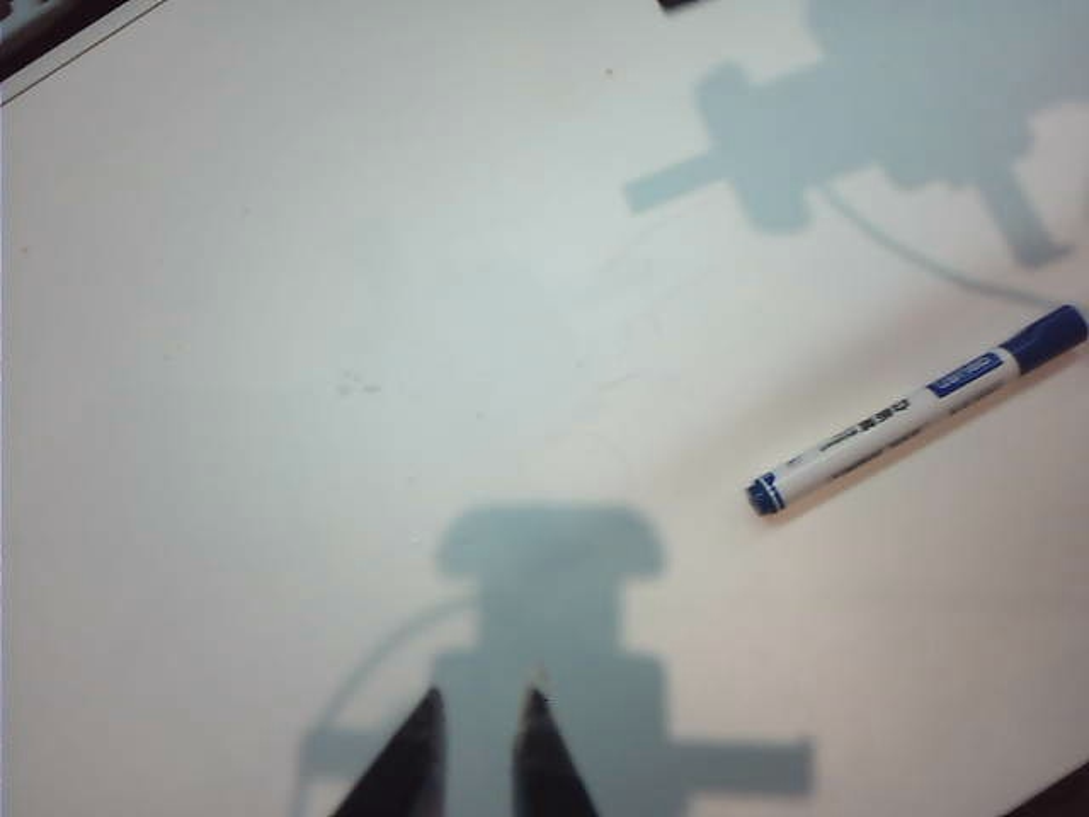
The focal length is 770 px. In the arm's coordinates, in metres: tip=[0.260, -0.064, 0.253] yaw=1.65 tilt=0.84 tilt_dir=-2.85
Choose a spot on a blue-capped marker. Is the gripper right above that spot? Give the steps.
Blue-capped marker: at (1057, 332)
Where the gripper would land: (661, 681)
Error right in the image ≈ 0.156 m
Error up in the image ≈ 0.134 m
Image right, in the arm's axes = (cos(yaw), sin(yaw)) = (cos(1.65), sin(1.65)) = (-0.079, 0.997)
Image up, in the arm's axes = (-sin(yaw), cos(yaw)) = (-0.997, -0.079)
Move = error right · image right + error up · image up = 0.156 · (-0.079, 0.997) + 0.134 · (-0.997, -0.079) = (-0.146, 0.145) m
New position = tip + move = (0.260, -0.064) + (-0.146, 0.145) = (0.114, 0.081) m
Length of the move = √((-0.146)² + 0.145²) = 0.206 m
Lined up (within 0.02 m)? 0.206 ≥ 0.02, so no
